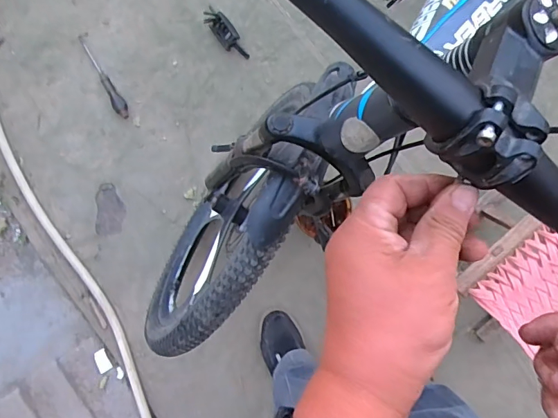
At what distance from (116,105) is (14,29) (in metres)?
0.296

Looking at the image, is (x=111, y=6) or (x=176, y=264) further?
(x=111, y=6)

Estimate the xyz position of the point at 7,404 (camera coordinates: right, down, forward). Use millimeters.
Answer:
(-596, 429, 948)

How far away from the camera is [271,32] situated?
99.5 cm

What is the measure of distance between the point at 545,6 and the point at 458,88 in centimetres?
7.7

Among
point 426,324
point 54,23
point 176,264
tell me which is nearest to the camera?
point 426,324

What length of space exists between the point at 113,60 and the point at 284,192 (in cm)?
72.4

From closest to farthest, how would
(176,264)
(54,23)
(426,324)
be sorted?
(426,324), (176,264), (54,23)

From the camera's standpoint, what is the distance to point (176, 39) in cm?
99.2

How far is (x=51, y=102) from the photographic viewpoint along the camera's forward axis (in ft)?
3.344

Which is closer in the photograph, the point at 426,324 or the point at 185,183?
the point at 426,324

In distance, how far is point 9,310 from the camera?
3.222 ft

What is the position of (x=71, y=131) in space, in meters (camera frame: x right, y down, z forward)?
(-0.488, -0.182, 1.016)

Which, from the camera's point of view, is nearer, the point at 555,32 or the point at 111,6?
the point at 555,32

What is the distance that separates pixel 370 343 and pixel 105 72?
100.8cm

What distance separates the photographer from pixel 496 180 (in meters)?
0.220

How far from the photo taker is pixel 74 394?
3.232 feet

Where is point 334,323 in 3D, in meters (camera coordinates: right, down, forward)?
(0.029, 0.061, 0.231)

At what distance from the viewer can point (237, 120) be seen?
1020mm

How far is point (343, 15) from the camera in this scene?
19.7 centimetres

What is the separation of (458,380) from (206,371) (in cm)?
57.8

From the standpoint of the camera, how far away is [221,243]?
75.9 centimetres

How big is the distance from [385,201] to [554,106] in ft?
3.294
